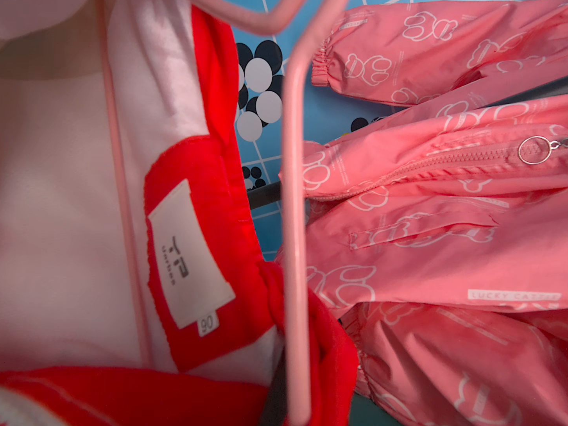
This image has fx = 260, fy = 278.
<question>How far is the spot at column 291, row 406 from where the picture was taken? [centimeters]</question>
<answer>Around 6.4 cm</answer>
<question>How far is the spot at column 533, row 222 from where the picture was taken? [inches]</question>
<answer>Around 6.2 in</answer>
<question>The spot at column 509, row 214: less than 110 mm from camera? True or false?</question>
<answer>False</answer>
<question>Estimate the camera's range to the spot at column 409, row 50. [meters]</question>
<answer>Around 0.335 m</answer>
